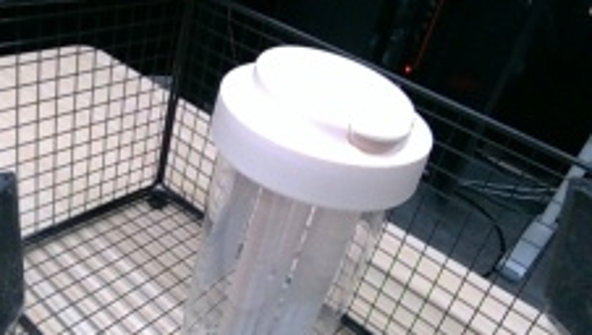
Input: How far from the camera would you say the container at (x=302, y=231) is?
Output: Roughly 21.3 cm from the viewpoint.
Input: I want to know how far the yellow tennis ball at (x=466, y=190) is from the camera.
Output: I don't see any yellow tennis ball in this image.
